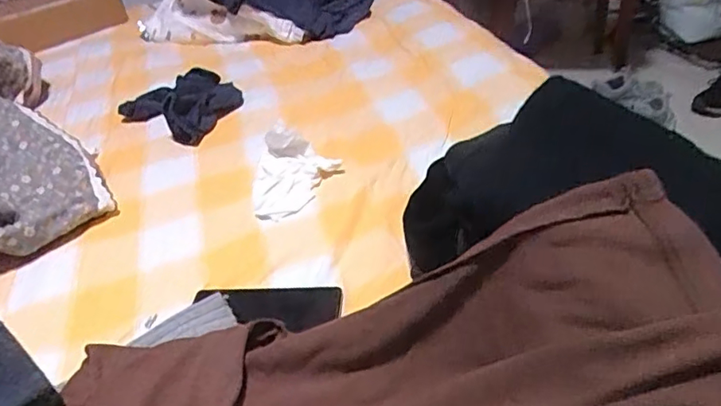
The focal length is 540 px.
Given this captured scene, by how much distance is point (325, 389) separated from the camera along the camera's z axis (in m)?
0.415

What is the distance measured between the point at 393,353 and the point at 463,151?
19.2 cm

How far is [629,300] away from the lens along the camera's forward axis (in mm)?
308

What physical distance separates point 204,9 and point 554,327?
1.212 metres

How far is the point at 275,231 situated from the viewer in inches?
27.25

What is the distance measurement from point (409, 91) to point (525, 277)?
62.6 centimetres

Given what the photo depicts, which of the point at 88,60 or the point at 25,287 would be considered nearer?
the point at 25,287

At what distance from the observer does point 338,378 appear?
1.364 ft

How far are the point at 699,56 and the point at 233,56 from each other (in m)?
1.647

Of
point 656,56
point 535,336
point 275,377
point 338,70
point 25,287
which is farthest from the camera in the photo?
point 656,56

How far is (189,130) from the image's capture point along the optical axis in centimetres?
87.4

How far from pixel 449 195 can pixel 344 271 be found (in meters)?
0.173

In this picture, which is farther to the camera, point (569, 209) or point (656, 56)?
point (656, 56)

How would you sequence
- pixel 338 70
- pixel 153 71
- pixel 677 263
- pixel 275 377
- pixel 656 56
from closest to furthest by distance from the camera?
pixel 677 263 < pixel 275 377 < pixel 338 70 < pixel 153 71 < pixel 656 56

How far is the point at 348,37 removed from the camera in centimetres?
114.4

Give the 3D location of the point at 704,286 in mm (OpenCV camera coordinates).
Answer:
(187, 45, 295)

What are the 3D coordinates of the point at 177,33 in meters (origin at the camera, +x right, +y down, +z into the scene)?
(-0.447, -0.414, 1.323)

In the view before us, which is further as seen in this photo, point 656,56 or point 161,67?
point 656,56

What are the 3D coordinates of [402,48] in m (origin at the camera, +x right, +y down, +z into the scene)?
(0.082, -0.302, 1.059)

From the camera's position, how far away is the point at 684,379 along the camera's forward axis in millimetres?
286

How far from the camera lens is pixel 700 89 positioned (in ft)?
5.840

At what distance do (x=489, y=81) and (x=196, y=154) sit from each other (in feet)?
1.604

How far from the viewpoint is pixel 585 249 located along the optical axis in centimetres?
32.8
